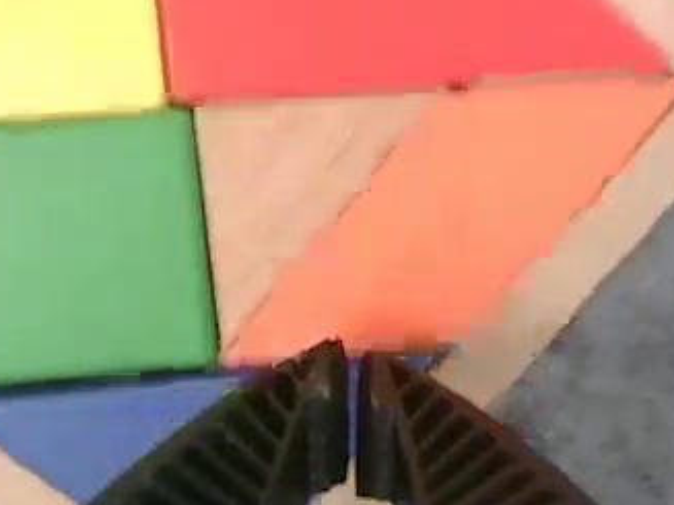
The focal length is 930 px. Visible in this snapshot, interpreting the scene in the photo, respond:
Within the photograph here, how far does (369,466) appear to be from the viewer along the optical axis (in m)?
0.115

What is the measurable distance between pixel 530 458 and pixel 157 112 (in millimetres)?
65

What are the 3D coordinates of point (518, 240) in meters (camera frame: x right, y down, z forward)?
(0.026, -0.002, 0.129)

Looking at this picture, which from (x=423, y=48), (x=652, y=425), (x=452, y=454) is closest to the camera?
(x=452, y=454)

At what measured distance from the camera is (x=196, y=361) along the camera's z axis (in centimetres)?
13.1

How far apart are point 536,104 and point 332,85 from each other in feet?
0.092

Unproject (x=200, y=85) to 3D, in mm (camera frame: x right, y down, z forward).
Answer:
(-18, -22, 123)

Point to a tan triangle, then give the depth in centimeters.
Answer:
(271, 194), 12.8 centimeters

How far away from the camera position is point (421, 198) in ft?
0.420

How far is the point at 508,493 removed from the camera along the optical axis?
9.9 centimetres

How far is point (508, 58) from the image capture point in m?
0.124

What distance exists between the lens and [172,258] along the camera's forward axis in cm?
12.8

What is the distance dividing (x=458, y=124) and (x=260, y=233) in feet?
0.102

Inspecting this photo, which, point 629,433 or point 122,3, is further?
point 629,433

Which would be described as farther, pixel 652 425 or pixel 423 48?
pixel 652 425

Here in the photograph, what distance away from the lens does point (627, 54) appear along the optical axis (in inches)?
4.91

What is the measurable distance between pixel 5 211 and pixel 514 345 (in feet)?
0.234

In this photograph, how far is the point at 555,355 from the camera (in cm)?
14.3
